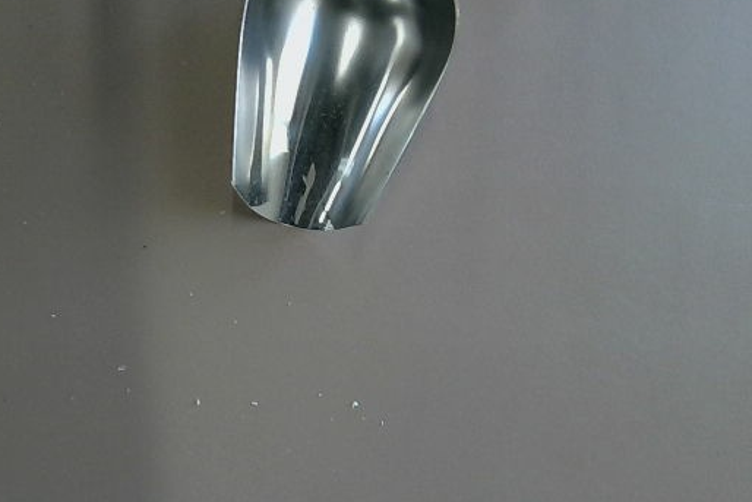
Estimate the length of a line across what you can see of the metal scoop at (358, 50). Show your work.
Physical span ~ 9.6 cm
Opposite edges: (239, 40), (448, 59)
Apparent span = sqrt((448 - 239)**2 + (59 - 40)**2) = 210 px
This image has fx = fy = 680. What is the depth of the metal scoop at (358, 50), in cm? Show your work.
Distance = focal length * physical span / apparent span = 680 * 9.6 / 210 = 31.1 cm
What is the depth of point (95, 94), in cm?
33.7
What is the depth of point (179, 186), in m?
0.341
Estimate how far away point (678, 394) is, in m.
0.362
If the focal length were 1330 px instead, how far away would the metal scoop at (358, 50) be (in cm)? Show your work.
Distance = focal length * physical span / apparent span = 1330 * 9.6 / 210 = 60.8 cm
